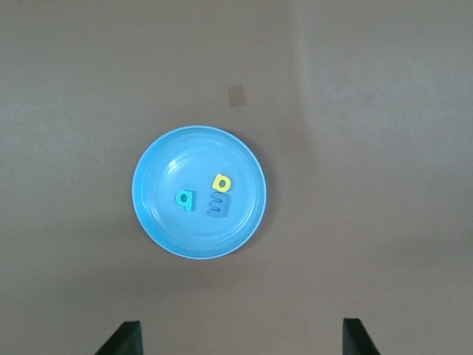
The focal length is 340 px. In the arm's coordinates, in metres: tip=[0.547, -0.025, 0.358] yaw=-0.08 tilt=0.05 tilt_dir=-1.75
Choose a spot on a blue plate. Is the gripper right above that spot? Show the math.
Blue plate: at (162, 166)
Spot straight below the gripper: (259, 207)
Gap right in the image ≈ -0.146 m
Gap up in the image ≈ 0.064 m
Image right, in the arm's axes = (cos(yaw), sin(yaw)) = (cos(-0.08), sin(-0.08)) = (0.997, -0.080)
Image up, in the arm's axes = (-sin(yaw), cos(yaw)) = (0.080, 0.997)
Move = gap right × image right + gap up × image up = -0.146 × (0.997, -0.080) + 0.064 × (0.080, 0.997) = (-0.140, 0.075) m
Goal = tip + move = (0.547, -0.025) + (-0.140, 0.075) = (0.407, 0.050) m
Distance to move = √((-0.140)² + 0.075²) = 0.159 m
Lined up (within 0.02 m)? 0.159 ≥ 0.02, so no
